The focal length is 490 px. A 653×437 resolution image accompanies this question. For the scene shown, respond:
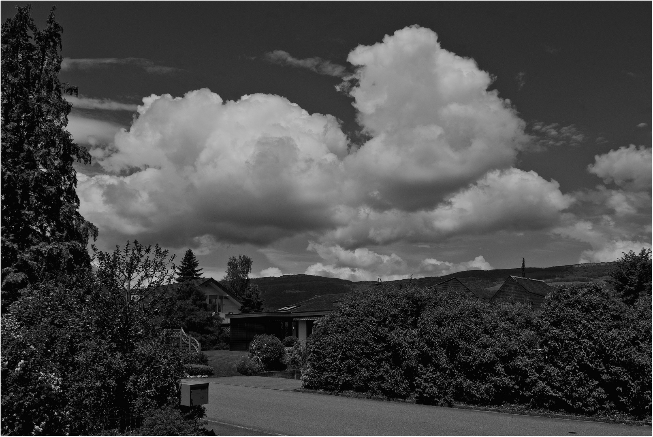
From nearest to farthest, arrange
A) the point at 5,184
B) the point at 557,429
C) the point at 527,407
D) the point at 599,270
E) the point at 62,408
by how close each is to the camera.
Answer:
the point at 62,408
the point at 557,429
the point at 527,407
the point at 5,184
the point at 599,270

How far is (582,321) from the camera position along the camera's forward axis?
12.0 metres

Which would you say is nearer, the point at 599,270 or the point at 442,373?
the point at 442,373

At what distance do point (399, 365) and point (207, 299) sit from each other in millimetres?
37584

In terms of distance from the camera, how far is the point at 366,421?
11.8 m

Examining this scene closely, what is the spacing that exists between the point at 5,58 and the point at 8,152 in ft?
13.5

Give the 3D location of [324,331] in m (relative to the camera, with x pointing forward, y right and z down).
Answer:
(17.98, -0.07, 4.13)

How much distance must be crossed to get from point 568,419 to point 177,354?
9.10 m

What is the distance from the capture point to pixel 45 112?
2066 centimetres

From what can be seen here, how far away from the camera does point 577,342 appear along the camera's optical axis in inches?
471

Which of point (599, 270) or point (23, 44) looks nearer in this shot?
point (23, 44)

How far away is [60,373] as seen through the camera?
866cm

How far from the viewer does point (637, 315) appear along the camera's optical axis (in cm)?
1191

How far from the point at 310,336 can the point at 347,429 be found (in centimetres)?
817

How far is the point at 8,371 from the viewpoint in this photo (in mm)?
8133

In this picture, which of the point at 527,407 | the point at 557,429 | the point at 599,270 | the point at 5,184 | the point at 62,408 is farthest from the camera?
the point at 599,270

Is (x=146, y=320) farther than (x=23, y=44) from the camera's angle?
No

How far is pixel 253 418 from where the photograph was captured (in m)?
12.2

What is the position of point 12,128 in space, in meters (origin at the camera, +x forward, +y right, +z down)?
(20.48, -13.06, -3.73)

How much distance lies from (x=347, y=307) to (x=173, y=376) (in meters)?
8.76

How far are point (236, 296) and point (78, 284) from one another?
4931 centimetres

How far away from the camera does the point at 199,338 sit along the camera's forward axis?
38062 millimetres

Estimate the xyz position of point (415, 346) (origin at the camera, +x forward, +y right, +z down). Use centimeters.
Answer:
(1486, 267, 388)
